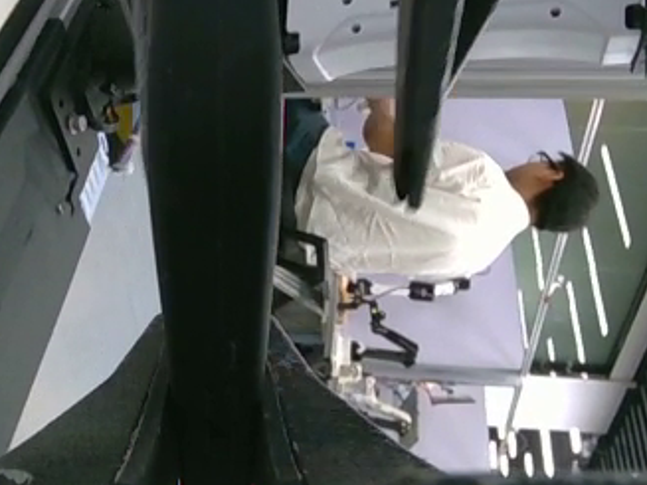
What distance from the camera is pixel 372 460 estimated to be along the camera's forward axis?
0.080 m

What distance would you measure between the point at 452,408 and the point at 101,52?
418.4cm

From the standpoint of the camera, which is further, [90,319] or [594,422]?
[594,422]

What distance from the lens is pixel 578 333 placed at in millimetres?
4762

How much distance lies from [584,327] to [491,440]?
2.808 ft

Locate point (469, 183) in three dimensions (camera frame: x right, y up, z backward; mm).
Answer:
(389, 161, -2166)

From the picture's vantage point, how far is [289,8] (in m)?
0.466

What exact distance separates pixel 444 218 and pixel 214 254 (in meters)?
2.114

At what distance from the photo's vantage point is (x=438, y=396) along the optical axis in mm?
4446

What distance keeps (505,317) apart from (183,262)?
4510mm

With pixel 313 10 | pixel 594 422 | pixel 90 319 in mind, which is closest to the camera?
pixel 313 10

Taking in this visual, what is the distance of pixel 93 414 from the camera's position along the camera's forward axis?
91mm

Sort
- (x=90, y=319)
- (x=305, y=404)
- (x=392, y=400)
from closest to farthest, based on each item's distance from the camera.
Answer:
(x=305, y=404) → (x=90, y=319) → (x=392, y=400)

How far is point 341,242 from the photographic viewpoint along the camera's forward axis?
2.225m

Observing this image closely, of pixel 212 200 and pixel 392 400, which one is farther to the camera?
pixel 392 400

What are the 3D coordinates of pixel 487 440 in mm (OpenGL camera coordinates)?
(909, -1111, -4510)

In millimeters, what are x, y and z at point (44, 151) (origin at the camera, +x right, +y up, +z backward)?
(-167, 55, -449)

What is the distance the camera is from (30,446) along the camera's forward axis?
8.1cm

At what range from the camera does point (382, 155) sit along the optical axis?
2193 mm

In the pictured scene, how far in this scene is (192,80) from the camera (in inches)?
2.62

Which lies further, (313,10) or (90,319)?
(90,319)

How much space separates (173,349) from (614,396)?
5046 mm

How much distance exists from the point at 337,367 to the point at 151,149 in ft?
11.314
